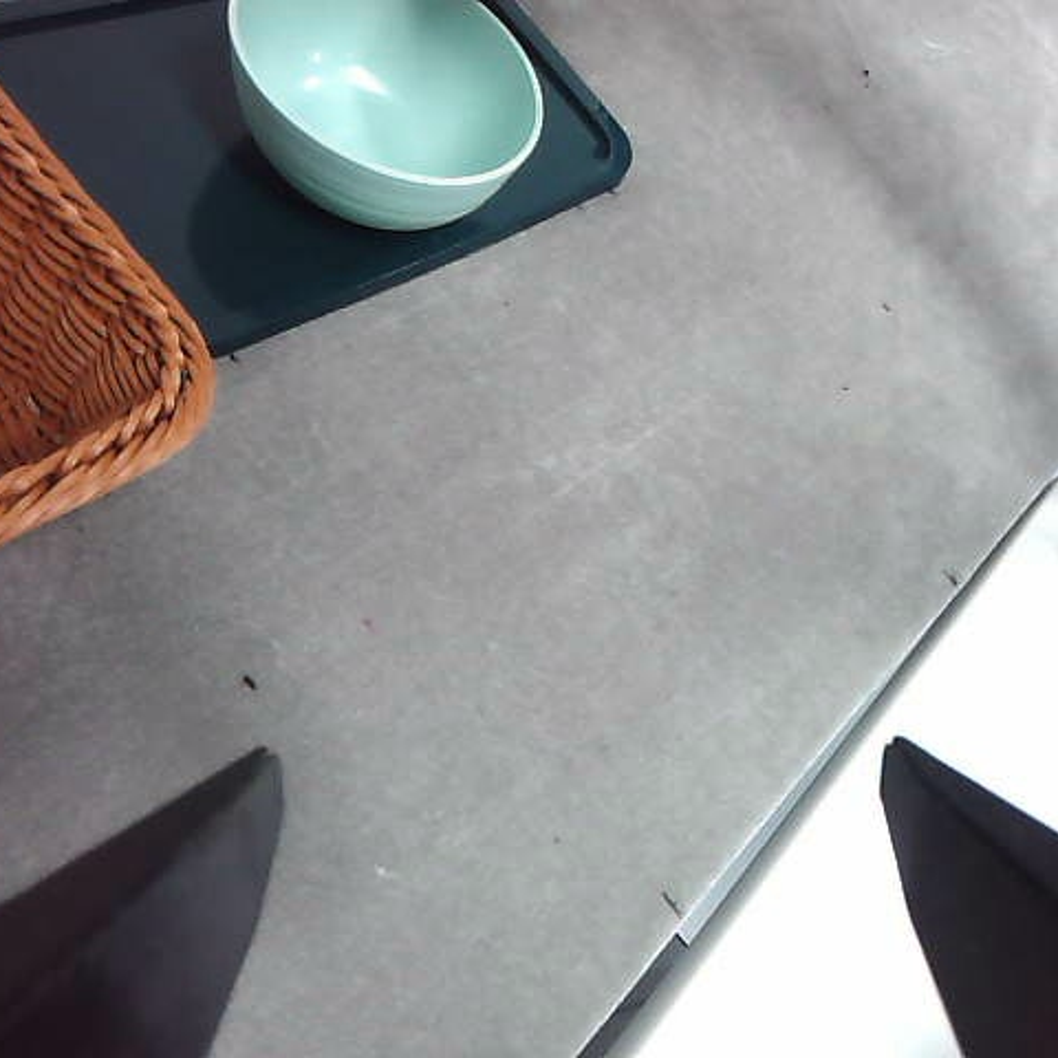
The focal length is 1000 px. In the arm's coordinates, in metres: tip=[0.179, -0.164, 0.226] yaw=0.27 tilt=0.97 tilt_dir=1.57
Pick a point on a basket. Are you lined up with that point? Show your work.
Basket: pixel (18, 331)
Going straight down, the gripper lands at: (328, 996)
Error right in the image ≈ -0.123 m
Error up in the image ≈ 0.178 m
Image right, in the arm's axes = (cos(yaw), sin(yaw)) = (cos(0.27), sin(0.27)) = (0.964, 0.267)
Image up, in the arm's axes = (-sin(yaw), cos(yaw)) = (-0.267, 0.964)
Move = error right * image right + error up * image up = -0.123 * (0.964, 0.267) + 0.178 * (-0.267, 0.964) = (-0.166, 0.139) m
New position = tip + move = (0.179, -0.164) + (-0.166, 0.139) = (0.013, -0.025) m
Length of the move = sqrt((-0.166)^2 + 0.139^2) = 0.217 m
Lined up (within 0.02 m)? 0.217 >= 0.02, so no
